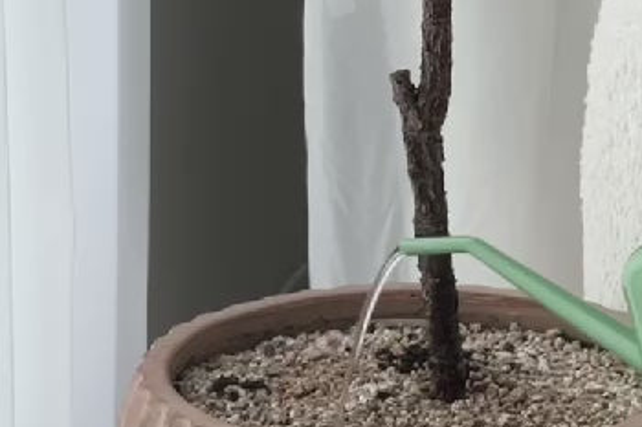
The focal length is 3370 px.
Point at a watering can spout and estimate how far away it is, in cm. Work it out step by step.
Location: (542, 294)
Endpoints: (408, 239), (641, 349)
Span in the image = √((641 − 408)² + (349 − 239)²) = 258 px
Real span ≈ 15.3 cm
Distance from the camera = focal length × real span ÷ span in the image = 3370 × 15.3 ÷ 258 = 199.8 cm
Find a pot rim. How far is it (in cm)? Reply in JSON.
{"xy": [327, 299], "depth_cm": 270.8}
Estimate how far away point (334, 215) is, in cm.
300.0
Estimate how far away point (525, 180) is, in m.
2.894
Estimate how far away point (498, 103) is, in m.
2.873
